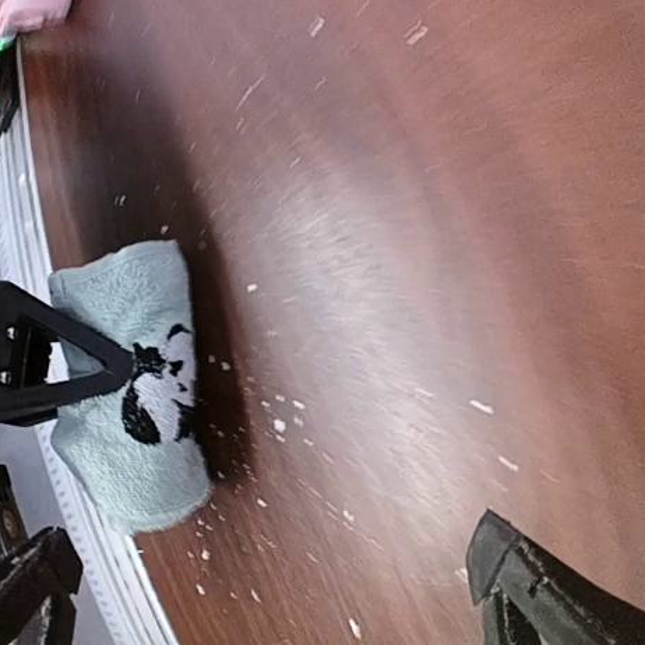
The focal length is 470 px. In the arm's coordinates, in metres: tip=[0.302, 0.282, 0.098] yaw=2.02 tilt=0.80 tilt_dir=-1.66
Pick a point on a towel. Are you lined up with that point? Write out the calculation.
Towel: at (129, 446)
Going straight down, the gripper lands at: (436, 449)
Error right in the picture ≈ -0.122 m
Error up in the picture ≈ -0.011 m
Picture right, in the arm's axes = (cos(yaw), sin(yaw)) = (cos(2.02), sin(2.02)) = (-0.434, 0.901)
Picture up, in the arm's axes = (-sin(yaw), cos(yaw)) = (-0.901, -0.434)
Move = error right × picture right + error up × picture up = -0.122 × (-0.434, 0.901) + (-0.011) × (-0.901, -0.434) = (0.063, -0.105) m
Target = tip + move = (0.302, 0.282) + (0.063, -0.105) = (0.365, 0.177) m
Length of the move = √(0.063² + (-0.105)²) = 0.122 m
Lined up (within 0.02 m)? 0.122 ≥ 0.02, so no
